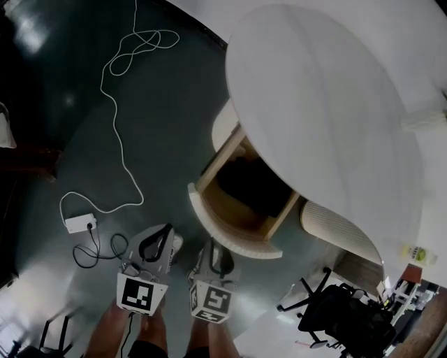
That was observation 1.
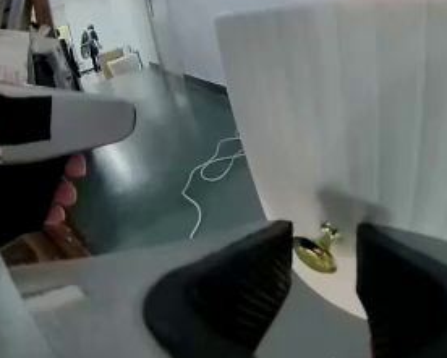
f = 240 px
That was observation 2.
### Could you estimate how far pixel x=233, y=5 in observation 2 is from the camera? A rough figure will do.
~1.4 metres.

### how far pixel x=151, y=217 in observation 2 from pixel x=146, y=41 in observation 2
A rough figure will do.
~3.6 metres.

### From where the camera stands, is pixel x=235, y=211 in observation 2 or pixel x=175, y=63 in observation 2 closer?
Pixel x=235, y=211 in observation 2.

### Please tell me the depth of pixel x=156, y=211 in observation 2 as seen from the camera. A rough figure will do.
~1.2 metres.

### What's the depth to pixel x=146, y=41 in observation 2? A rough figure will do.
~3.8 metres.

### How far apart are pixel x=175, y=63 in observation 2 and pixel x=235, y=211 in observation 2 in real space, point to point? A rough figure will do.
~2.5 metres.

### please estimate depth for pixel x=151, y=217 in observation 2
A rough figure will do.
~1.2 metres.

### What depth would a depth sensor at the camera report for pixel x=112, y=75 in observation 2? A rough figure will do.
~5.1 metres.

